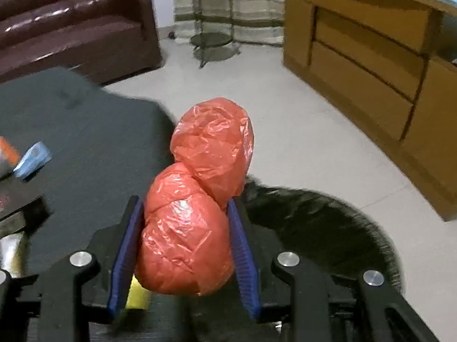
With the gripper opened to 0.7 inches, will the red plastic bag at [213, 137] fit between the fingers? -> No
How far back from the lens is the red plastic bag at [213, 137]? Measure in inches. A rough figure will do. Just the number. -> 5
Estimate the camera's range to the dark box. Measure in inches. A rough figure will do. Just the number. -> 7
